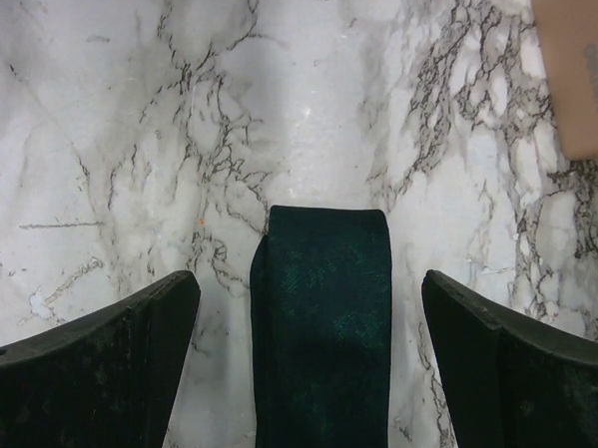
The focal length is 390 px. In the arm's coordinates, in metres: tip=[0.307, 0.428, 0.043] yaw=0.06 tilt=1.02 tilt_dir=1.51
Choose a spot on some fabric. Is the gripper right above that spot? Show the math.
Fabric: pixel (320, 269)
Going straight down, the gripper lands at: (307, 281)
Error right in the image ≈ 0.001 m
Error up in the image ≈ 0.003 m
Image right, in the arm's axes = (cos(yaw), sin(yaw)) = (cos(0.06), sin(0.06)) = (0.998, 0.060)
Image up, in the arm's axes = (-sin(yaw), cos(yaw)) = (-0.060, 0.998)
Move = error right × image right + error up × image up = 0.001 × (0.998, 0.060) + 0.003 × (-0.060, 0.998) = (0.001, 0.003) m
Target = tip + move = (0.307, 0.428) + (0.001, 0.003) = (0.308, 0.431) m
Distance to move = √(0.001² + 0.003²) = 0.003 m
Lined up (within 0.02 m)? 0.003 < 0.02, so yes
